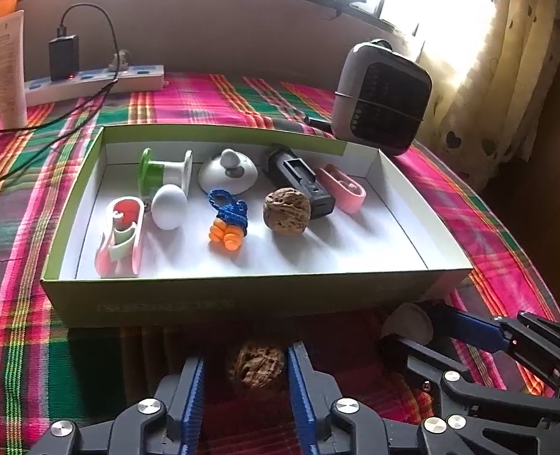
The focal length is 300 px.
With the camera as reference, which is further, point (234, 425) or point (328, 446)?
point (234, 425)

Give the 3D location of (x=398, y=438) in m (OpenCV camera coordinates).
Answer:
(0.035, 0.056, 0.062)

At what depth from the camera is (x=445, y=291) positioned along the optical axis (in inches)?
7.16

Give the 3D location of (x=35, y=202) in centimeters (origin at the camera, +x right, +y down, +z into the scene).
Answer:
(-17.2, -2.6, 15.9)

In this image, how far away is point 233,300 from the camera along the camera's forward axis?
0.391 feet

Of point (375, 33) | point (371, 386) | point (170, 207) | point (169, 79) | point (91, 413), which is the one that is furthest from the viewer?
point (375, 33)

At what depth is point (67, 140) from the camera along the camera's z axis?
22.4 centimetres

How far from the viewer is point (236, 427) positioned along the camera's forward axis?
3.89 inches

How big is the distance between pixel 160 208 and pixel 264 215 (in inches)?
2.42

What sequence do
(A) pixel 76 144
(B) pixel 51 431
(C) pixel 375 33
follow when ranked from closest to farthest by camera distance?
(B) pixel 51 431 → (A) pixel 76 144 → (C) pixel 375 33

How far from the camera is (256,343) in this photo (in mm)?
109

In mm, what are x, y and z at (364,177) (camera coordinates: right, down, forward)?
(84, -51, 287)

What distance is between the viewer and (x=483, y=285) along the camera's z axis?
0.744ft

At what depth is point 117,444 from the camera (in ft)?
0.162

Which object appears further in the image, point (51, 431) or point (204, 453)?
point (204, 453)

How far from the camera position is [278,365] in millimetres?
105

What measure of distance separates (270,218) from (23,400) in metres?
0.163

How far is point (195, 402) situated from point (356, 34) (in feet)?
2.461

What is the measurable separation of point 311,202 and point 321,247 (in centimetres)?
3.1

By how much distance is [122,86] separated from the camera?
1.093 feet

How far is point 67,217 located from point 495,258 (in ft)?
1.268

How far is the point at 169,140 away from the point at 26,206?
11.8cm

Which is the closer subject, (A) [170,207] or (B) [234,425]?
(B) [234,425]
